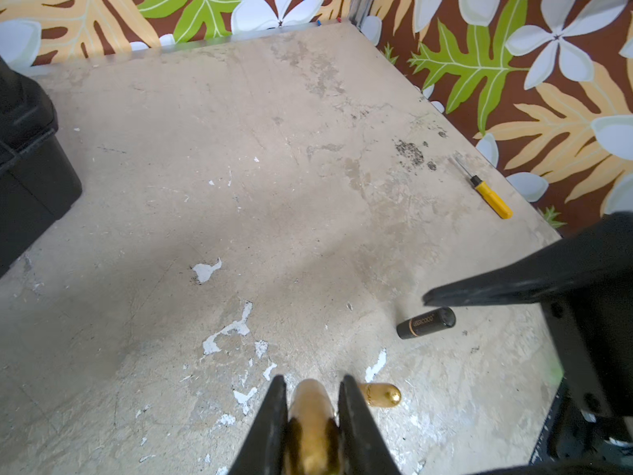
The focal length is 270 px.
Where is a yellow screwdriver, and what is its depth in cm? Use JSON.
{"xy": [494, 200], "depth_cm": 47.5}
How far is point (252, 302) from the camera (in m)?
0.298
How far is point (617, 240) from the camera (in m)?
0.101
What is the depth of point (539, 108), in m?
0.503
